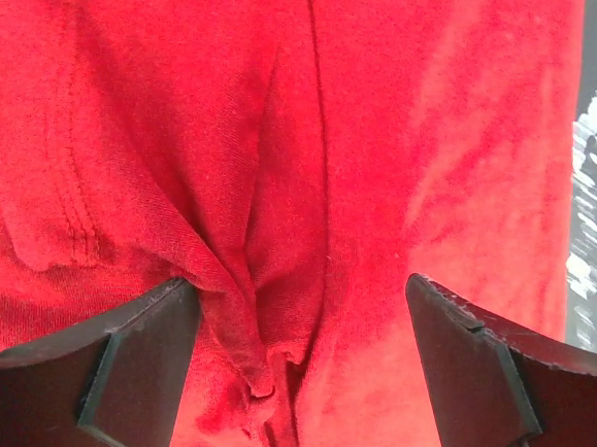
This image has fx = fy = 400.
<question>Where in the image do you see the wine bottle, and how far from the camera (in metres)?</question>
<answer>I don't see any wine bottle in this image.</answer>
<question>Where in the image can you see a red cloth?</question>
<answer>column 392, row 136</answer>
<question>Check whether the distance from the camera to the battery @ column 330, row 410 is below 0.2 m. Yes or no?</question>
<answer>I don't see a battery.</answer>
<question>Find the distance between point column 30, row 2 and the camera. Measure in metres.</question>
<answer>Approx. 0.115 m.</answer>
